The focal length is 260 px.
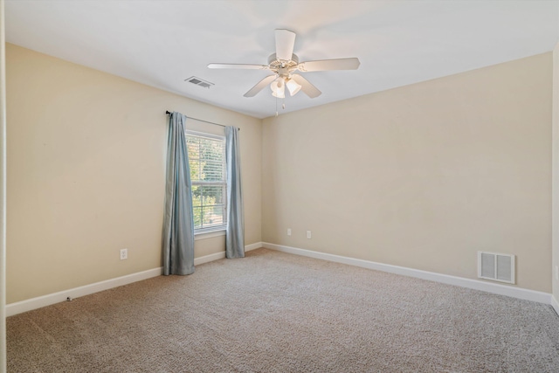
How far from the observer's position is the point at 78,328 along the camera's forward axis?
2.16m

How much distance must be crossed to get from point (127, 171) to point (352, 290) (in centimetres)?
305

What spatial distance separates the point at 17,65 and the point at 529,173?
16.9 ft

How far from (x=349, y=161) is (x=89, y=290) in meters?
3.68

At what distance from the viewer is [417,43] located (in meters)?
2.42

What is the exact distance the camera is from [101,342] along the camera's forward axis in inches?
77.6

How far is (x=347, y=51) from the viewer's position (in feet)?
8.38

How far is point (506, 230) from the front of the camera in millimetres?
2803

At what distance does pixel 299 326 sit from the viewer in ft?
7.29

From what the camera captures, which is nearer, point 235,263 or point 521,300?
point 521,300

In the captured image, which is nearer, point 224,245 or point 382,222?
point 382,222

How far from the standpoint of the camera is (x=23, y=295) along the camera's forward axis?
2455mm

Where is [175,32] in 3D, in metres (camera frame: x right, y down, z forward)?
(-0.90, -1.32, 2.24)

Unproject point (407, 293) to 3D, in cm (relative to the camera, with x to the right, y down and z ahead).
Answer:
(143, 119, 289)

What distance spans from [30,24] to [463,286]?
4949 millimetres

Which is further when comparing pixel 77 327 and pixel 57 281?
pixel 57 281

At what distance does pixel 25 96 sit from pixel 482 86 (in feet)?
15.5

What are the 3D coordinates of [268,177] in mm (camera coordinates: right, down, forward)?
(-210, -168, 5000)

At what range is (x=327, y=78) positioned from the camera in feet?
10.4

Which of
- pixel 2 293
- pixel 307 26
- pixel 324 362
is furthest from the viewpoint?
pixel 307 26

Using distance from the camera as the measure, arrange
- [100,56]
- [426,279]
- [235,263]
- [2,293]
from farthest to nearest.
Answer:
1. [235,263]
2. [426,279]
3. [100,56]
4. [2,293]

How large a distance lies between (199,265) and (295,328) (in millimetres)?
2168

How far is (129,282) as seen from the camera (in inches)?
125
